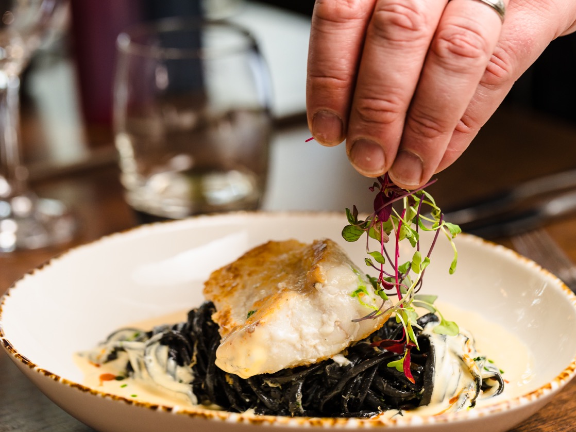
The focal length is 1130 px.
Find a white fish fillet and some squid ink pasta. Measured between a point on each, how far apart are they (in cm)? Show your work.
White fish fillet: pixel (289, 307), depth ≈ 42.4 cm
Squid ink pasta: pixel (307, 383), depth ≈ 43.8 cm
Offset in the image plane ≈ 3.2 cm
Depth offset = 43.8 - 42.4 = 1.4 cm
Distance = √(offset in the image plane² + depth offset²) = √(3.2² + 1.4²) = 3.5 cm
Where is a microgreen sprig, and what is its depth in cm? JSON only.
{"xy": [391, 261], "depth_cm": 47.3}
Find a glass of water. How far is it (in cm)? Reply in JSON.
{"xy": [191, 118], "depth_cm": 69.5}
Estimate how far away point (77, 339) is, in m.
0.49
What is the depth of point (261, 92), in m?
0.69
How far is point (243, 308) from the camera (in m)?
0.45
